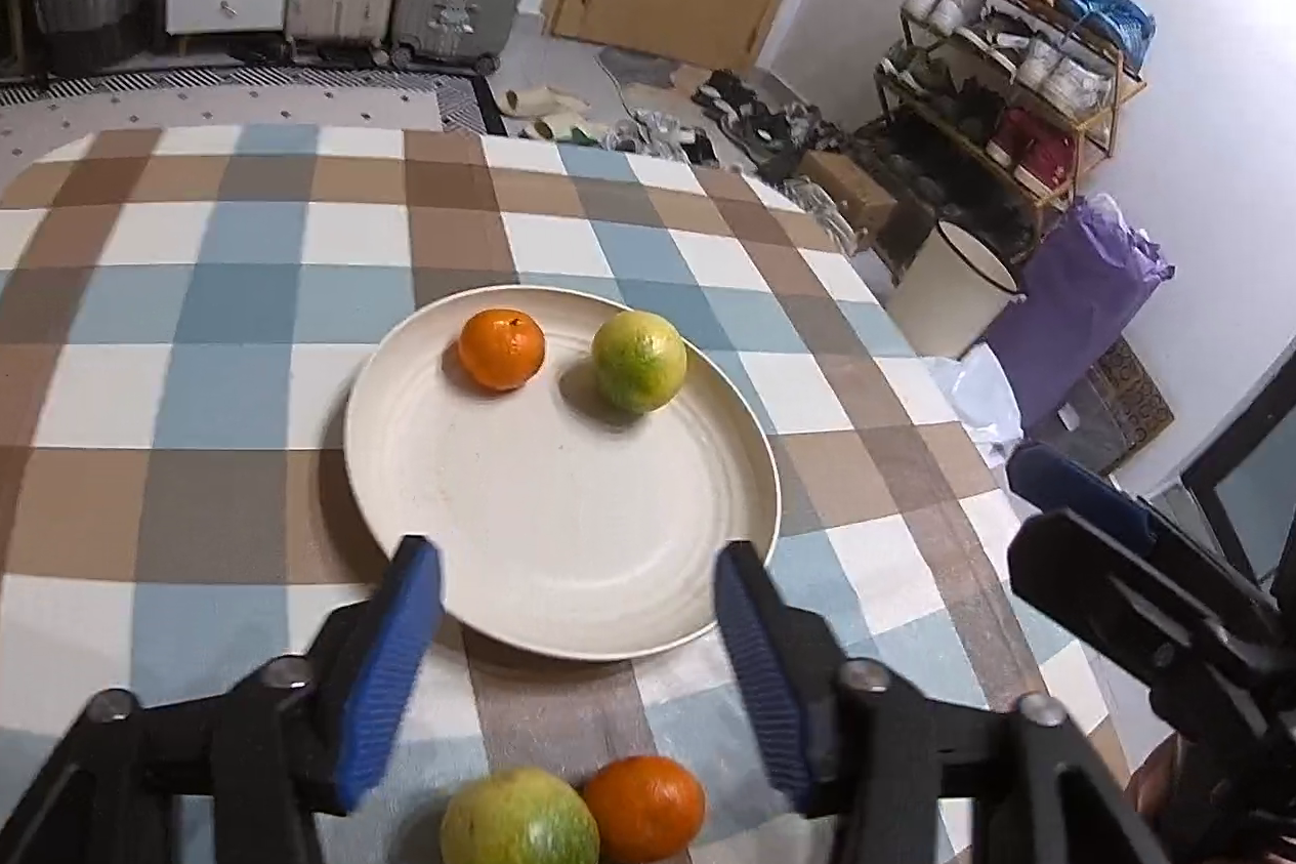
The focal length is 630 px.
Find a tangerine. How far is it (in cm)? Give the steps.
Position in the image: (500, 348)
Endpoints: (462, 373), (538, 325)
Size in pixels = sqrt((538 - 462)**2 + (373 - 325)**2) = 90 px
Physical size ~ 4.9 cm
Distance = focal length * physical size / size in pixels = 630 * 4.9 / 90 = 34.3 cm
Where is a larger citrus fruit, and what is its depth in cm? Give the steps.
Position in the image: (638, 362)
Endpoints: (601, 398), (674, 326)
Size in pixels = sqrt((674 - 601)**2 + (398 - 326)**2) = 103 px
Physical size ~ 5.7 cm
Distance = focal length * physical size / size in pixels = 630 * 5.7 / 103 = 34.9 cm
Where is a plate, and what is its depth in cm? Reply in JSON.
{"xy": [565, 557], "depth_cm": 30.1}
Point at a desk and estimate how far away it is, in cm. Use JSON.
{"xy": [83, 403], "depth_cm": 26.7}
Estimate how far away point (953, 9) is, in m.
1.379
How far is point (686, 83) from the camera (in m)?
2.573
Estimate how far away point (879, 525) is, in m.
0.378
